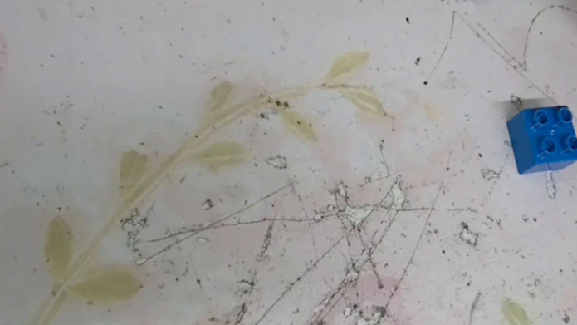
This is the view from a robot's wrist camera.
[request] Is the blue square brick at (547, 150) too wide to grasp if the fingers open to 6 cm?
(A) Yes
(B) No
[reply] B
[request] State which way the blue square brick at (547, 150) must move sideways for it to be horizontally centred in the photo.
(A) left
(B) right
[reply] A
